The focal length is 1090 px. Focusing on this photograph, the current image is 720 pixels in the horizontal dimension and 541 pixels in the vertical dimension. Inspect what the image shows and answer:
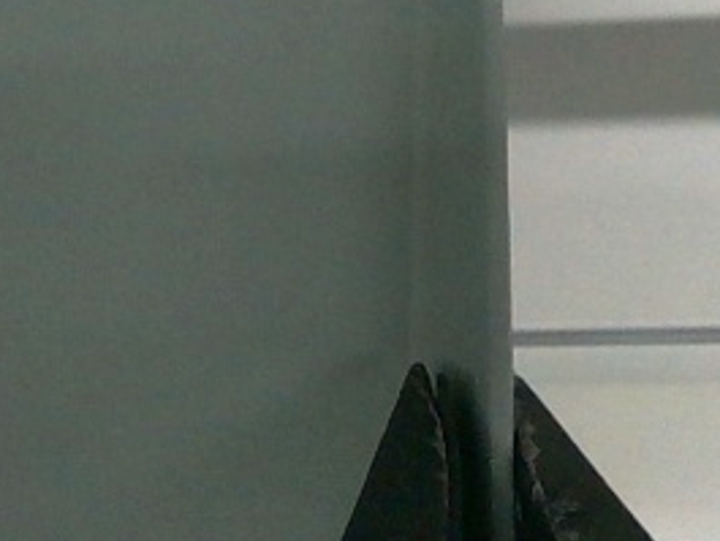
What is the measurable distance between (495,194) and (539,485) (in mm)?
28

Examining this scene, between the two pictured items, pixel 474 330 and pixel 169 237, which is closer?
pixel 474 330

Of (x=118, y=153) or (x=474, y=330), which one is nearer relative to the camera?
(x=474, y=330)

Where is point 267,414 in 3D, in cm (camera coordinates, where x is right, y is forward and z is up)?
(-0.9, 11.0, -1.4)

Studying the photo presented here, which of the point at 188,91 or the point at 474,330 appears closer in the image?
the point at 474,330

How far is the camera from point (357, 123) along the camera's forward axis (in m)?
0.122

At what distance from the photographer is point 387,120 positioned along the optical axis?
0.399ft

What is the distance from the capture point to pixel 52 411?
0.112 m

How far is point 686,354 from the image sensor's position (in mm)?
515

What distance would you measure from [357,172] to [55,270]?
0.034 m

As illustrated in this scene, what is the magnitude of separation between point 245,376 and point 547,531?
42mm

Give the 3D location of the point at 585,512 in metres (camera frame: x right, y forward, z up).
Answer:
(0.016, 0.082, -0.017)

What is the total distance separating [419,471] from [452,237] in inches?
1.08

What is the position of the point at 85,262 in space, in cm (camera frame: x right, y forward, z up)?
(-3.0, 11.9, 0.1)

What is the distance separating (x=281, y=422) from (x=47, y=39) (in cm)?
5.7

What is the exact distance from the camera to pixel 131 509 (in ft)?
0.352

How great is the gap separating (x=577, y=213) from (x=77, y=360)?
1.452 ft

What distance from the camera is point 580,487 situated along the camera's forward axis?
84 millimetres

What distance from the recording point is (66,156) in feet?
0.407

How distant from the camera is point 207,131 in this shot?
12.4cm

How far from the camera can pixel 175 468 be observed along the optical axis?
0.109 m
